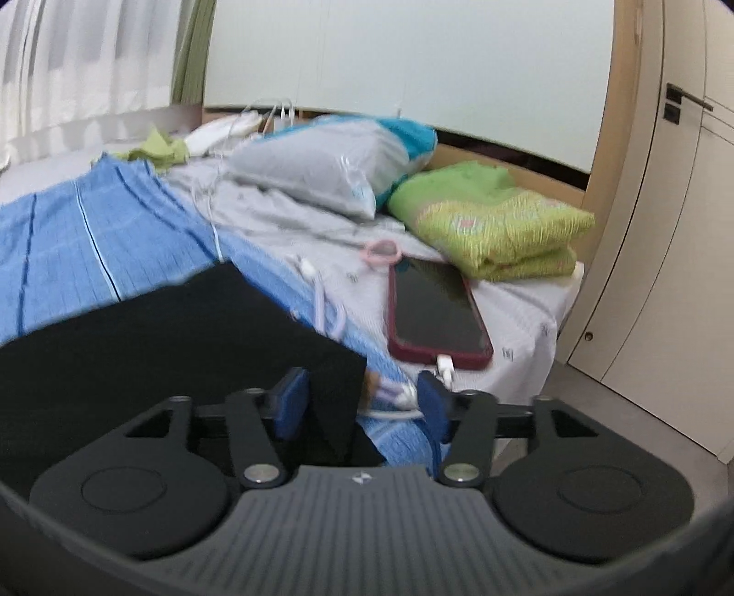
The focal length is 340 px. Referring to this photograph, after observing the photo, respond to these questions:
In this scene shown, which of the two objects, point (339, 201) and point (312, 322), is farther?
point (339, 201)

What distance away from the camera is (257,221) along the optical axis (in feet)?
1.275

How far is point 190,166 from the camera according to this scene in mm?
657

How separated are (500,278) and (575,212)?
0.120m

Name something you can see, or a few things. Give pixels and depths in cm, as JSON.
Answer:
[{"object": "folded green blanket", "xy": [496, 220], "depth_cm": 33.5}, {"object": "pants", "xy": [161, 339], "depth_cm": 16.4}, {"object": "red-cased phone", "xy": [436, 312], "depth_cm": 26.1}, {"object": "bagged pillow", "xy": [330, 161], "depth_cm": 42.4}]

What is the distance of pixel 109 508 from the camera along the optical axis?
0.121 feet

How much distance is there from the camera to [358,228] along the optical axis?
40.5cm

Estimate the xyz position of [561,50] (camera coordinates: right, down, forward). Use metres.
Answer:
(0.300, -0.366, 0.356)

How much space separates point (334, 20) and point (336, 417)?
33.70 inches

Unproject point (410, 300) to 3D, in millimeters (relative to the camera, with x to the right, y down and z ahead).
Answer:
(38, 6, 270)

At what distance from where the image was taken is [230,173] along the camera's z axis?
0.539 m

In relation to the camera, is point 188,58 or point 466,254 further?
point 188,58

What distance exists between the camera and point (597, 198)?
46.0 centimetres

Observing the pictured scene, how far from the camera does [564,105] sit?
15.36 inches

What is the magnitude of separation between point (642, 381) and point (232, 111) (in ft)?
5.549

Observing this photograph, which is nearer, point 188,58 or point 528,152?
point 528,152

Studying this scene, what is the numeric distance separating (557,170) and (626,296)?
64.7 centimetres

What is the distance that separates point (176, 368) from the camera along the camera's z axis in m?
0.151
